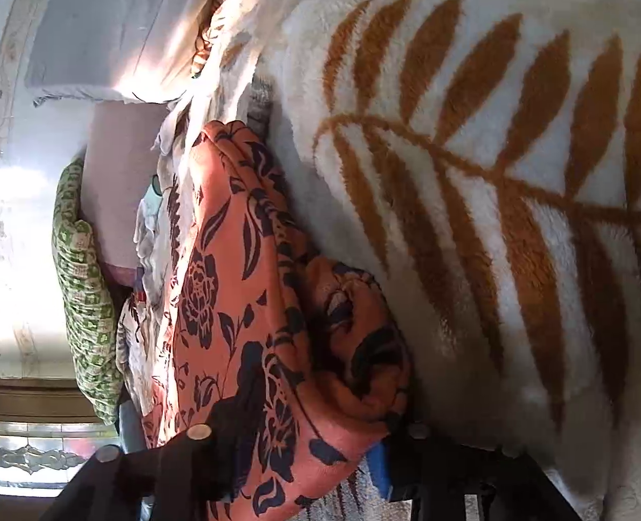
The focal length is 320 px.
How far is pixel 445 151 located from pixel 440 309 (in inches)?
1.66

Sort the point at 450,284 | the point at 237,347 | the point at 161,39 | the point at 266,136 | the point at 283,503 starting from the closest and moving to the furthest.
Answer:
the point at 450,284 < the point at 283,503 < the point at 237,347 < the point at 266,136 < the point at 161,39

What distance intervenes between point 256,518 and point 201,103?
0.46 meters

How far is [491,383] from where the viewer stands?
0.231 feet

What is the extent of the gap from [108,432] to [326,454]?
1541 millimetres

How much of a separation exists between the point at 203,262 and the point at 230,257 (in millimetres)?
48

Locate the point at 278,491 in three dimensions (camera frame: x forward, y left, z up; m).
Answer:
(0.103, 0.016, -0.094)

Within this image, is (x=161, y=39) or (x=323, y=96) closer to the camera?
(x=323, y=96)

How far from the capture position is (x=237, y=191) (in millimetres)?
163

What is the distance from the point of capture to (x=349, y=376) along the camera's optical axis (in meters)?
0.09

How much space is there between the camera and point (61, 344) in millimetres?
1056

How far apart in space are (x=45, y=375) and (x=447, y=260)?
1.72 meters

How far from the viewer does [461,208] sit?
0.239 ft

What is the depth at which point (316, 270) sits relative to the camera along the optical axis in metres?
0.12

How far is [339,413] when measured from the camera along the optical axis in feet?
0.25

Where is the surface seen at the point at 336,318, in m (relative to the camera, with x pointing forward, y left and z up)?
(0.100, -0.005, -0.019)

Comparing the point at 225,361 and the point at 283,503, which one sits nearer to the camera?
the point at 283,503

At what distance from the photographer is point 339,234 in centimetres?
12.4

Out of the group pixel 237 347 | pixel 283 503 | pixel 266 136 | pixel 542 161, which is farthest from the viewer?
pixel 266 136

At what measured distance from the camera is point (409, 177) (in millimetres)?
82

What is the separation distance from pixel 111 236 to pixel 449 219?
72.9 cm

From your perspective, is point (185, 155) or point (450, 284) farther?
point (185, 155)

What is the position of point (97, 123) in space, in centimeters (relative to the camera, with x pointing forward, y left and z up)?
(48.4, 45.1, 29.8)
